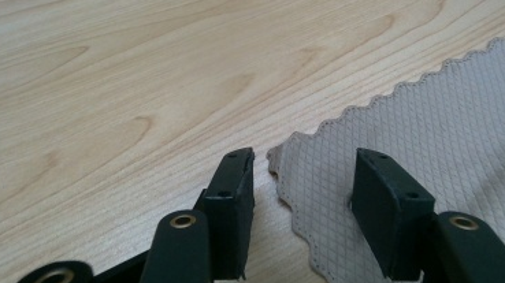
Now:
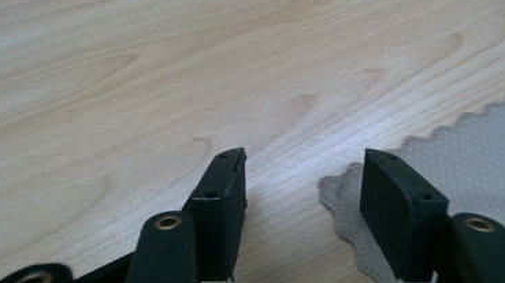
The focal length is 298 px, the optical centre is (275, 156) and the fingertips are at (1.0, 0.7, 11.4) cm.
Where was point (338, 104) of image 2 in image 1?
[274, 81]
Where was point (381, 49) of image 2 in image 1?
[318, 32]
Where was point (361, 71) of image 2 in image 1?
[298, 51]
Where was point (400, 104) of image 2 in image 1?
[333, 78]
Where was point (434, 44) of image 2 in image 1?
[368, 25]
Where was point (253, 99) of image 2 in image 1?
[194, 80]
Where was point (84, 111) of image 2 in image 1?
[35, 97]
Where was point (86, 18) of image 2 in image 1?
[45, 16]
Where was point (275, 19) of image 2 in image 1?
[221, 10]
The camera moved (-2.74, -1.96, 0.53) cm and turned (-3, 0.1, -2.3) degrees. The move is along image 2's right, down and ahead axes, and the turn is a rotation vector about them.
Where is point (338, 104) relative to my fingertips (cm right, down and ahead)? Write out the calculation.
In image 1: (274, 81)
Lens distortion: small
Without the rotation = (274, 81) rotated by (3, -0.1, 2.3) degrees = (277, 64)
Shift in x = 277 - 338 = -61 px
Pixels from centre = 277 - 275 = 2 px
Depth = (focal length * move right - pixels from centre * move ahead) / shift = (298 * (-2.74) - 2 * 0.53) / (-61) = (-816.52 - 1.06) / (-61) = -817.58 / (-61) = 13.4 cm
Right of the camera = (x - centre x) * depth / focal length = (338 - 275) * 13.4 / 298 = 2.8 cm
Down from the camera = (y - centre y) * depth / focal length = (104 - 156) * 13.4 / 298 = -2.3 cm
Offset = (right, down, depth) - fingertips = (2.8, -2.3, 13.4) - (1.0, 0.7, 11.4) = (1.8, -3.0, 2.0) cm
Is that point where the fingertips would close? no
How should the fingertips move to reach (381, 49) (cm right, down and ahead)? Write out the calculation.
In image 1: (318, 32)
Lens distortion: small
Without the rotation = (318, 32) rotated by (3, -0.1, 2.3) degrees = (324, 15)
Shift in x = 324 - 381 = -57 px
Pixels from centre = 324 - 275 = 49 px
Depth = (focal length * move right - pixels from centre * move ahead) / shift = (298 * (-2.74) - 49 * 0.53) / (-57) = (-816.52 - 25.97) / (-57) = -842.49 / (-57) = 14.8 cm
Right of the camera = (x - centre x) * depth / focal length = (381 - 275) * 14.8 / 298 = 5.3 cm
Down from the camera = (y - centre y) * depth / focal length = (49 - 156) * 14.8 / 298 = -5.3 cm
Offset = (right, down, depth) - fingertips = (5.3, -5.3, 14.8) - (1.0, 0.7, 11.4) = (4.3, -6.0, 3.4) cm
Is that point where the fingertips would close? no
